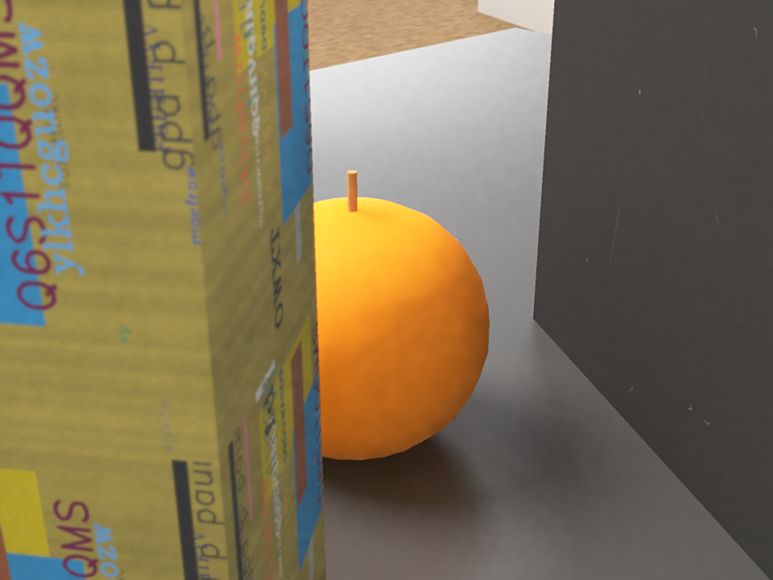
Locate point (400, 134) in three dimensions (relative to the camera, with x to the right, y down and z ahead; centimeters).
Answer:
(0.7, -8.0, 54.2)

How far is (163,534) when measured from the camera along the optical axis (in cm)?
14.1

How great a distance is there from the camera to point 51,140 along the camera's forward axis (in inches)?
4.68

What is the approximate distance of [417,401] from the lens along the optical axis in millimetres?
250

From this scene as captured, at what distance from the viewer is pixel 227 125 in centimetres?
12.9

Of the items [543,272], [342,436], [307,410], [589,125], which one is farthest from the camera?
[543,272]

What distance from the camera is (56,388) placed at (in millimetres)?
134

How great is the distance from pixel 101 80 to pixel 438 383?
0.15m

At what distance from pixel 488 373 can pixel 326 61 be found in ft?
13.75

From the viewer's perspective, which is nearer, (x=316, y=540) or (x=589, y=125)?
(x=316, y=540)

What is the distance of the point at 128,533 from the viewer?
0.14 m

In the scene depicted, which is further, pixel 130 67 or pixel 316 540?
pixel 316 540

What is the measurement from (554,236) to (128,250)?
0.725 feet

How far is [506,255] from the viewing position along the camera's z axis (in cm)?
40.1

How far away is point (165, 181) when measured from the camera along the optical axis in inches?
4.68

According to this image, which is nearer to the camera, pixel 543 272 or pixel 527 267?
pixel 543 272

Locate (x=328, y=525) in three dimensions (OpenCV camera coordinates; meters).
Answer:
(-0.014, 0.057, 0.253)

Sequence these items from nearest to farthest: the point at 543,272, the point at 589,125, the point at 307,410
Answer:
the point at 307,410 < the point at 589,125 < the point at 543,272

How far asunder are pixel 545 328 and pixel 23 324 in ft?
0.77

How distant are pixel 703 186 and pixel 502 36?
21.29 inches

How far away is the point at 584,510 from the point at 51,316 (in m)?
0.17

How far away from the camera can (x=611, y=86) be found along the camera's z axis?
0.28m

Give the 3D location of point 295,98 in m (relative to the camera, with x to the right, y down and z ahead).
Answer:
(-0.014, -0.030, 0.162)
